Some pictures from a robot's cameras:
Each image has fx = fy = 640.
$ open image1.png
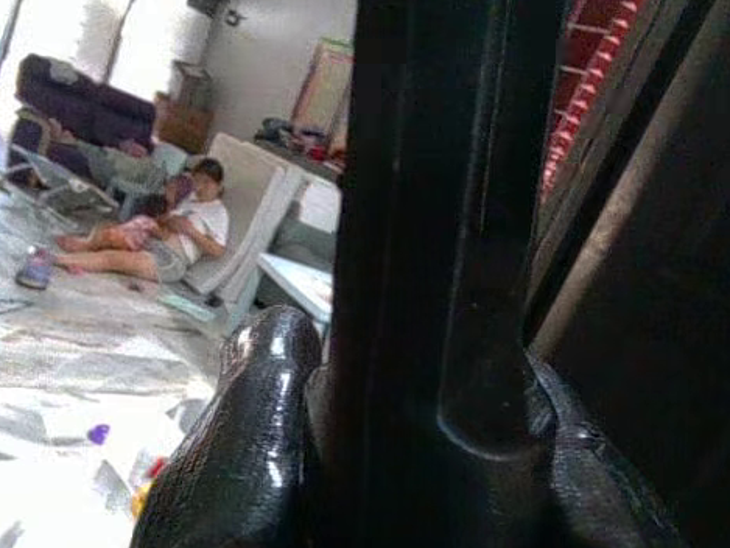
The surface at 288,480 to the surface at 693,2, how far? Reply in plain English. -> The distance is about 104.3 centimeters.
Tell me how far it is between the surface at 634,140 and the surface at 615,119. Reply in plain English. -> That's roughly 4.1 centimeters.
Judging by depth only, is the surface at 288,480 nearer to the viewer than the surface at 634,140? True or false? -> true
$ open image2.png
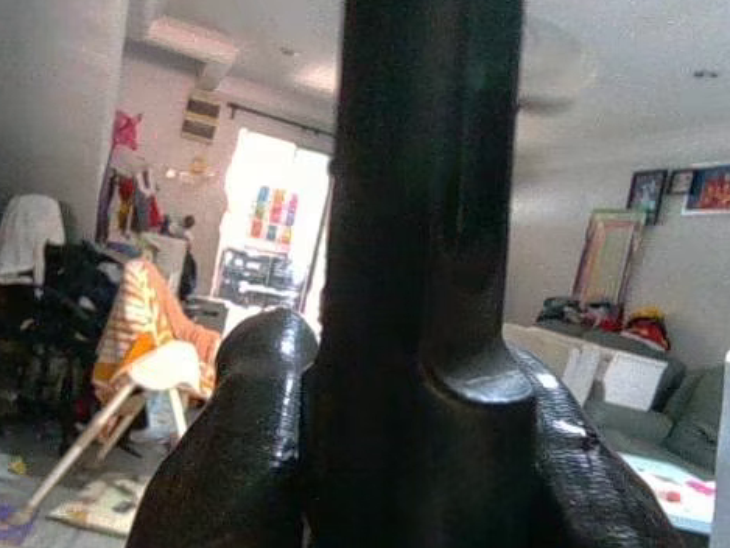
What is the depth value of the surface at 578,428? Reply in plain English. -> Approximately 6.7 centimeters.
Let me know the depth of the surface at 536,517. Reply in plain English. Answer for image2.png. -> Roughly 6.1 centimeters from the viewpoint.
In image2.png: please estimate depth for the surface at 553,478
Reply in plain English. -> Approximately 6.2 centimeters.
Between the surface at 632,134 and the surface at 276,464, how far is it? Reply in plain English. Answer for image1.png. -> roughly 98.5 centimeters
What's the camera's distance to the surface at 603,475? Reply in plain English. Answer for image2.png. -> Roughly 6.2 centimeters from the viewpoint.
